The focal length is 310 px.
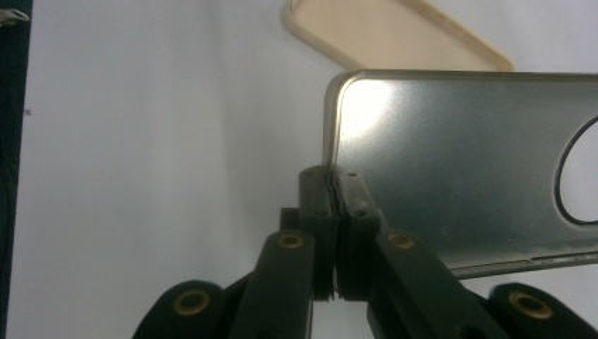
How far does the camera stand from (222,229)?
0.549 feet

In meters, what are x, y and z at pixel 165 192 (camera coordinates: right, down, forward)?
(-0.072, 0.013, 0.165)

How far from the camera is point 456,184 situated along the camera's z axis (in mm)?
103

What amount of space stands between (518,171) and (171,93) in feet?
0.566

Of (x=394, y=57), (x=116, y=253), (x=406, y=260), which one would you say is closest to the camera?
(x=406, y=260)

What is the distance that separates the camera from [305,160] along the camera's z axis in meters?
0.188

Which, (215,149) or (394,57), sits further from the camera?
(394,57)

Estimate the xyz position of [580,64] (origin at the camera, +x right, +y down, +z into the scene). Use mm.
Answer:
(246, -92, 267)

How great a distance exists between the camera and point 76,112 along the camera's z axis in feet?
0.537

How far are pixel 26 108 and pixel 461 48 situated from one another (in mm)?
287

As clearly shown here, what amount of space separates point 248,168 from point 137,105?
72 millimetres

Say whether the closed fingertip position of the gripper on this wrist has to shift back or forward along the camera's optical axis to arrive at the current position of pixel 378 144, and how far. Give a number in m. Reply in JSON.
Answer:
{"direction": "back", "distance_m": 0.018}

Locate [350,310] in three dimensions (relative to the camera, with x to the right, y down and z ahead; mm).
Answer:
(29, 79, 172)

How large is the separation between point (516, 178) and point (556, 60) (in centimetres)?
23.2

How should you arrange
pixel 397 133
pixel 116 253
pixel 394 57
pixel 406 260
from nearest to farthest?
pixel 406 260 → pixel 397 133 → pixel 116 253 → pixel 394 57

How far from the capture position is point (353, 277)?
7.5 centimetres

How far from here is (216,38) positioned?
192 mm

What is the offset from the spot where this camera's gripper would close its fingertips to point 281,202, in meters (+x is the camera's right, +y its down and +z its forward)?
(-0.019, 0.013, 0.065)

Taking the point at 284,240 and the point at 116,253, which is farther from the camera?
the point at 116,253

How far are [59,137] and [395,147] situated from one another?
168 mm

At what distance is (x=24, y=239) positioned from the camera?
0.146m

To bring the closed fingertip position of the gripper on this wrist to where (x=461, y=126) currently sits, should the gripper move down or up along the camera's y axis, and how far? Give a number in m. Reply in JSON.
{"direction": "up", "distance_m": 0.020}

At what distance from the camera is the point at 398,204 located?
0.333 ft

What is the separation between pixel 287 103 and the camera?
0.193 metres

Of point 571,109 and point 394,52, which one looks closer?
point 571,109

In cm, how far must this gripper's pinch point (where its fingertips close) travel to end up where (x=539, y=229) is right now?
8.4

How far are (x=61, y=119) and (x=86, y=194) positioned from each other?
4.3cm
